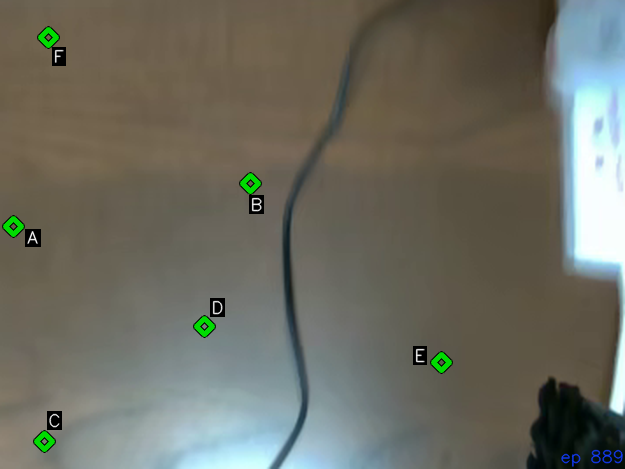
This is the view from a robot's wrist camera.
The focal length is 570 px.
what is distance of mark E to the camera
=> 15.5 inches from the camera.
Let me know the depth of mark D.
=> It's roughly 16.3 inches from the lens.
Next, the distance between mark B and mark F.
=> Somewhere around 8.3 inches.
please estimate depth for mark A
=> 17.1 inches from the camera.
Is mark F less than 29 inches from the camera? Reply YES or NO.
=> YES
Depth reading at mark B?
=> Estimated at 16.5 inches.
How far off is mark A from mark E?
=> ~13.5 inches
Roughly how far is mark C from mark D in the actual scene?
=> It comes to 6.4 inches.
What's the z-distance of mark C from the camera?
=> Roughly 16.5 inches.
